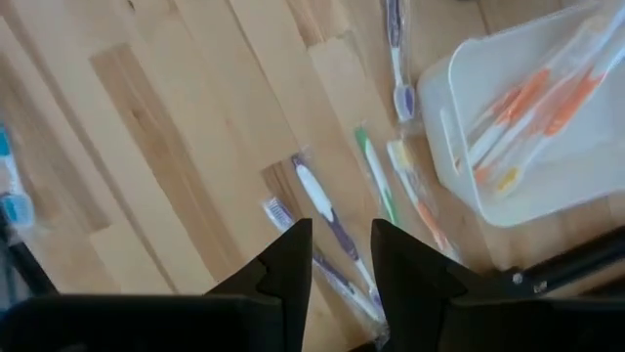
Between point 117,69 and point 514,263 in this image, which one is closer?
point 117,69

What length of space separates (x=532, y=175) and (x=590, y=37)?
110mm

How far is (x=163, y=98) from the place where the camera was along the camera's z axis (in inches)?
11.11

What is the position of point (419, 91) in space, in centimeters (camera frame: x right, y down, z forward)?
(9.6, -7.7, 28.4)

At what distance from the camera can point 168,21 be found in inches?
10.68

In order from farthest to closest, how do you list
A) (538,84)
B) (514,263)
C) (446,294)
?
(514,263) > (538,84) > (446,294)

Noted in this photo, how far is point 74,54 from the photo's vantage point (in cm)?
27.2

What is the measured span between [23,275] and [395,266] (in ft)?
1.225

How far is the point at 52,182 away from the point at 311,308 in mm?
274

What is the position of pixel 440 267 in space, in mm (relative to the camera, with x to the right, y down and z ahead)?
(28, 20, 70)

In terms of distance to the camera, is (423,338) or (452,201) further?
(452,201)

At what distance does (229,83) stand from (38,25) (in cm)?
16.5

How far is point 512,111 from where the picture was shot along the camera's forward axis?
0.868 ft

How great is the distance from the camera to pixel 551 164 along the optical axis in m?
0.273

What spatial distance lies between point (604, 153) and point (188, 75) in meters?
0.371

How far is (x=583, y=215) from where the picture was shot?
0.325m

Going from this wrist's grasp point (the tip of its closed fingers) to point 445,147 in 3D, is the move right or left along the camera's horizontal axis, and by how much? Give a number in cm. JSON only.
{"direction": "right", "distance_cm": 9.6}

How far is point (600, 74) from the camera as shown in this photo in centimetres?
24.4

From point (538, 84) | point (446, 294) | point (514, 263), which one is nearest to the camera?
point (446, 294)

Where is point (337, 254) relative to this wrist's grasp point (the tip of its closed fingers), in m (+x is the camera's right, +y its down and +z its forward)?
(0.014, 0.059, 0.208)

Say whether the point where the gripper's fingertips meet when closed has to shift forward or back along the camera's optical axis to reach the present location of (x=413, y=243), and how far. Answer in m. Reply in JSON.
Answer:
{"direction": "back", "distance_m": 0.025}

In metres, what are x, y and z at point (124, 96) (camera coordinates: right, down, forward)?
(-0.167, -0.072, 0.280)

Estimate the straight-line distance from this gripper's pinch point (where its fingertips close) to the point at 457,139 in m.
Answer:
0.159

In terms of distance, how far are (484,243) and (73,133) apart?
40.8 cm

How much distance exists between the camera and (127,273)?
0.308 m

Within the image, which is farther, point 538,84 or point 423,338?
point 538,84

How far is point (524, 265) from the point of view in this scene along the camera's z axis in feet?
1.084
